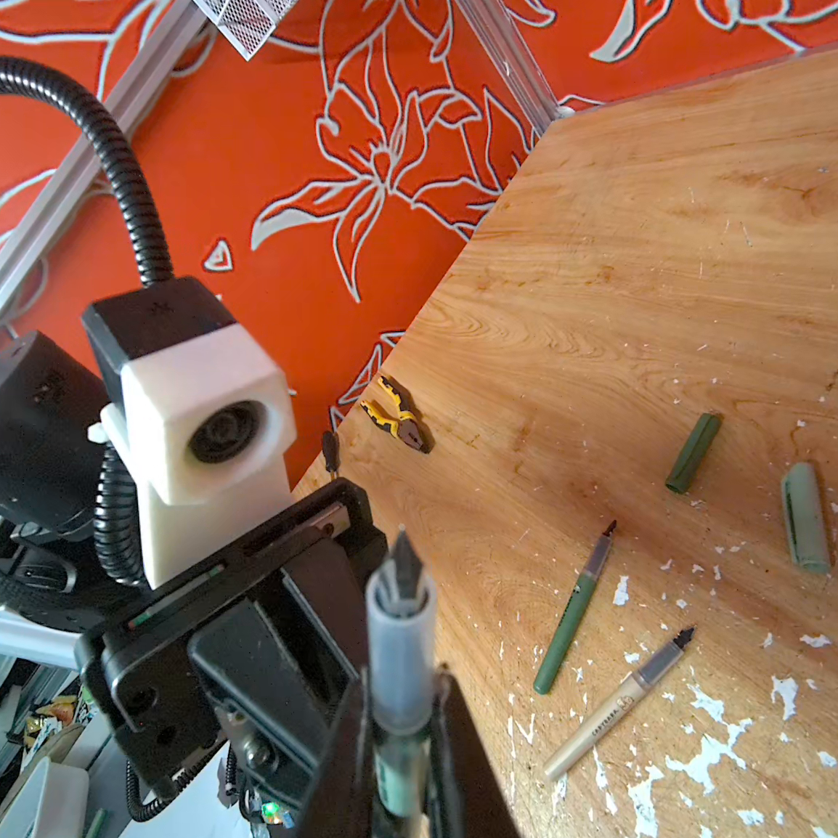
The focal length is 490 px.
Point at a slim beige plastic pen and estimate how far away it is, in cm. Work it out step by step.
Position in the image: (639, 682)
Edge pixels: (545, 776), (693, 628)
Apparent span = √((693 − 545)² + (776 − 628)²) = 209 px
Real span ≈ 12.4 cm
Depth = focal length × real span / apparent span = 490 × 12.4 / 209 = 29.1 cm
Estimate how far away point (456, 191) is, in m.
0.766
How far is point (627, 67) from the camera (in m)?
0.628
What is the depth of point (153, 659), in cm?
13.6
